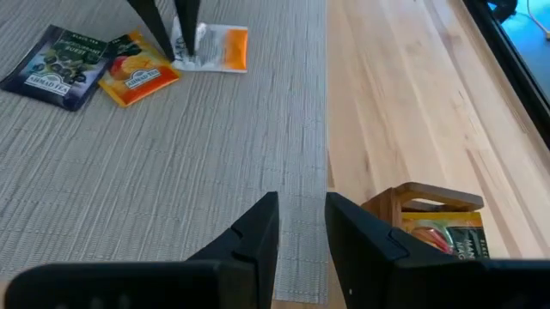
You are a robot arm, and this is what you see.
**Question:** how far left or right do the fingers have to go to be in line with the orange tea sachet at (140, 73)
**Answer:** left by 5.7 in

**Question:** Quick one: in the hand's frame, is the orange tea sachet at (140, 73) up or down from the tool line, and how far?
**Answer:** up by 1.4 in

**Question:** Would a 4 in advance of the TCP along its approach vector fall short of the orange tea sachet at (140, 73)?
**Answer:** yep

